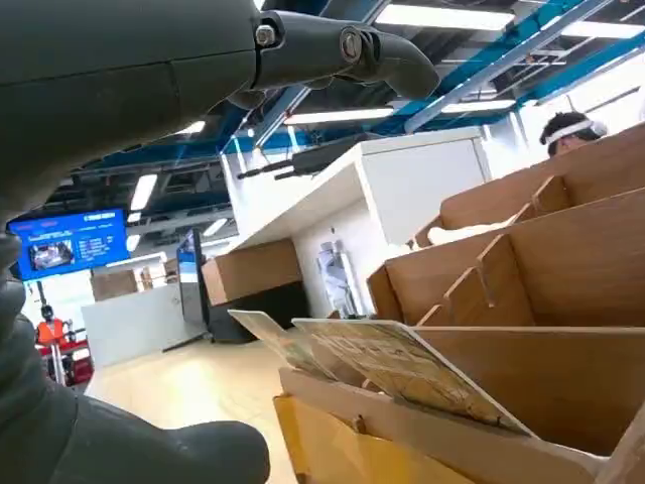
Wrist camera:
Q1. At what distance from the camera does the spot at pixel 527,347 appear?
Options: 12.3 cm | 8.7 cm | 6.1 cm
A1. 12.3 cm

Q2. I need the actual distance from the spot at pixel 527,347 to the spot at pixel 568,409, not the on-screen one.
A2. 1.9 cm

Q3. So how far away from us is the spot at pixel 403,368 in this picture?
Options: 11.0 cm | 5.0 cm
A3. 11.0 cm

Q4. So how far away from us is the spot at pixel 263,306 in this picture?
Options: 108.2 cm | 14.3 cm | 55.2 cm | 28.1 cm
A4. 108.2 cm

